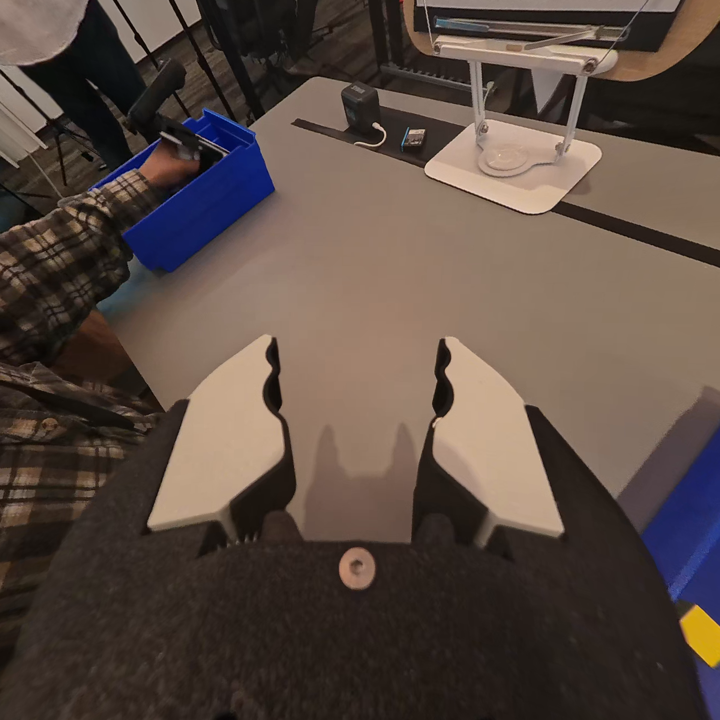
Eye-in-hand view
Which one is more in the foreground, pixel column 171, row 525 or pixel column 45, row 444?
Pixel column 171, row 525.
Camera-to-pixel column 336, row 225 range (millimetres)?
520 mm from the camera.
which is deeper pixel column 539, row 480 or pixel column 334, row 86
Pixel column 334, row 86, I'd say.
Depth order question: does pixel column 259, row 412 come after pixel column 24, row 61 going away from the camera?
No.
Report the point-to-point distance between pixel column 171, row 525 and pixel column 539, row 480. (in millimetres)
I'd say 77 mm.
